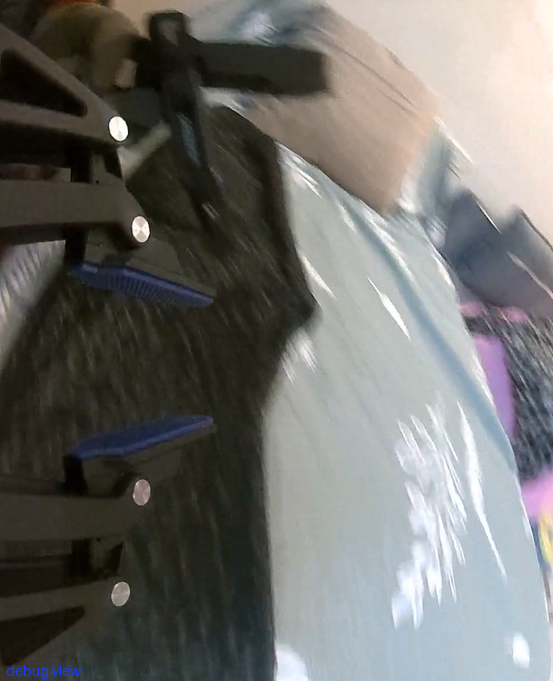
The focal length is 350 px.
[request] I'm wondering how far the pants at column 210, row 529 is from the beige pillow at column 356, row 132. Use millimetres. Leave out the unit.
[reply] 755
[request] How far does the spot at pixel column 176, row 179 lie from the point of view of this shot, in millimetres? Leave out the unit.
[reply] 318
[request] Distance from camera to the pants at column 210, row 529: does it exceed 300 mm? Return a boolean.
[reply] False
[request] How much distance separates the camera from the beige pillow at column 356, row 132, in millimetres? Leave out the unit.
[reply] 635
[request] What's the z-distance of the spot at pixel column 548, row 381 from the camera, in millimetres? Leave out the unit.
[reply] 807
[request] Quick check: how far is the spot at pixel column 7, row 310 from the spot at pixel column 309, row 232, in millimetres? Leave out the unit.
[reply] 416
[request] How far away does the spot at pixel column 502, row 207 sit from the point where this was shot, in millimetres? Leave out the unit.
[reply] 1226
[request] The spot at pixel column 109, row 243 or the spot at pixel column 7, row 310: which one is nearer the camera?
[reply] spot at pixel column 109, row 243
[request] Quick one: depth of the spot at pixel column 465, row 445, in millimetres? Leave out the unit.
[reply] 487
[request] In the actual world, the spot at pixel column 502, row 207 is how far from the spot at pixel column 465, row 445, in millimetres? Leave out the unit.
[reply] 1279
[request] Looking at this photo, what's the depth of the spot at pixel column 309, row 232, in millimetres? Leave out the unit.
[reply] 492
